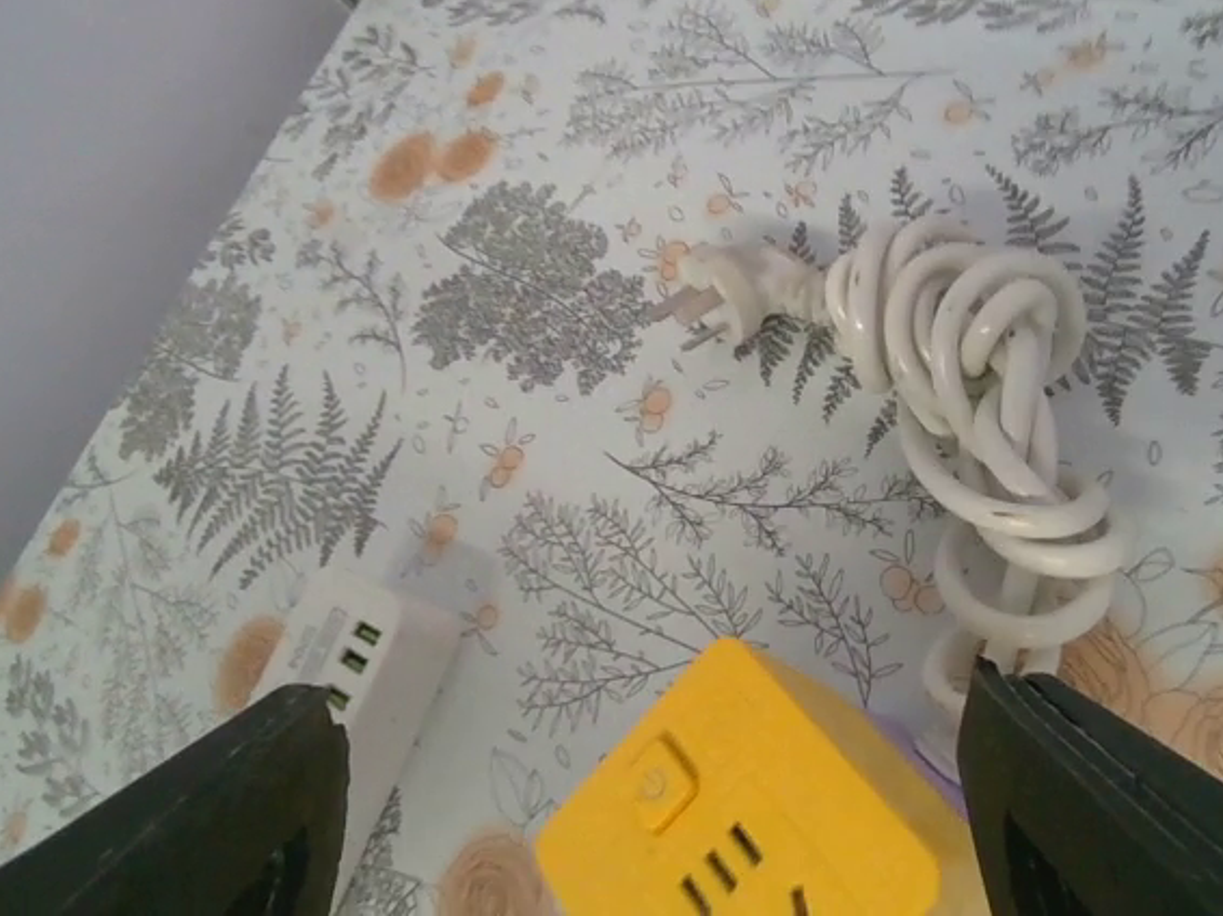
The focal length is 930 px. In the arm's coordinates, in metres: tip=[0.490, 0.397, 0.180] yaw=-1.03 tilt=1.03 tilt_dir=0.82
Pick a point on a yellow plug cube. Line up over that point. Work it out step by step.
Yellow plug cube: pixel (753, 809)
Going straight down, the gripper lands at: (865, 809)
Offset right in the picture ≈ -0.021 m
Offset up in the picture ≈ 0.001 m
Picture right, in the arm's axes = (cos(yaw), sin(yaw)) = (cos(-1.03), sin(-1.03)) = (0.515, -0.857)
Picture up, in the arm's axes = (-sin(yaw), cos(yaw)) = (0.857, 0.515)
Move = offset right × picture right + offset up × picture up = -0.021 × (0.515, -0.857) + 0.001 × (0.857, 0.515) = (-0.010, 0.019) m
Target = tip + move = (0.490, 0.397) + (-0.010, 0.019) = (0.480, 0.416) m
Distance to move = √((-0.010)² + 0.019²) = 0.021 m
Lined up before moving (within 0.02 m)? 0.021 ≥ 0.02, so no
